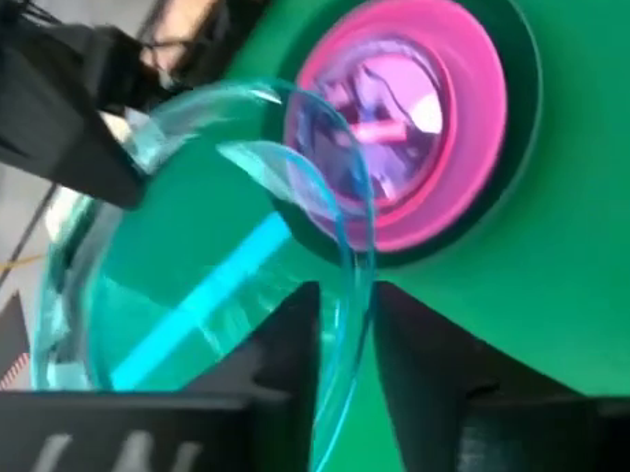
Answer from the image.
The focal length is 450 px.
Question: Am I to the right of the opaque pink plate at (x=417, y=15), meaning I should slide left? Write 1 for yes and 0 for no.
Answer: 0

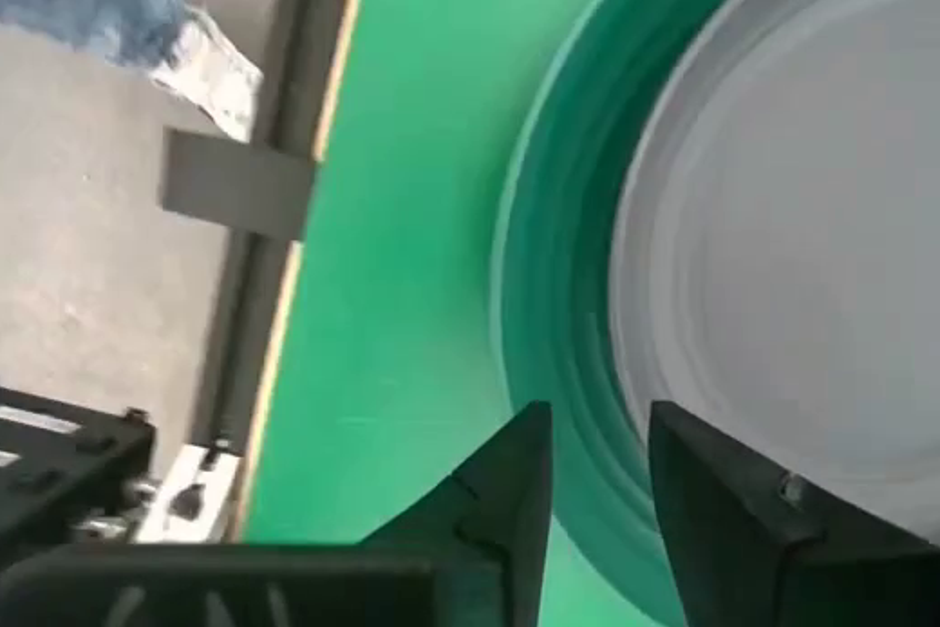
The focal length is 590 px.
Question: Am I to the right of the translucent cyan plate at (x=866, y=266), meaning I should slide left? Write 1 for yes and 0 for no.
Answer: 0

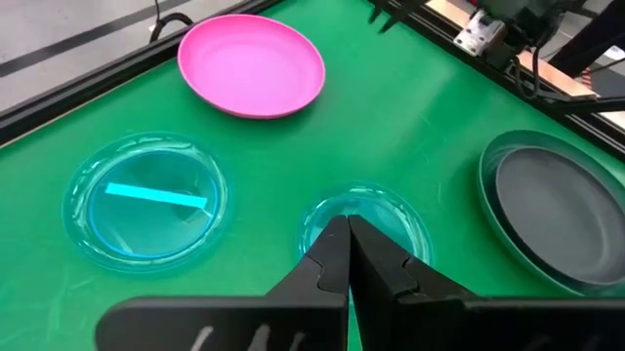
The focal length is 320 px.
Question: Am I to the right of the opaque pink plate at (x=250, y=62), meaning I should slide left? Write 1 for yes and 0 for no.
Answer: 1

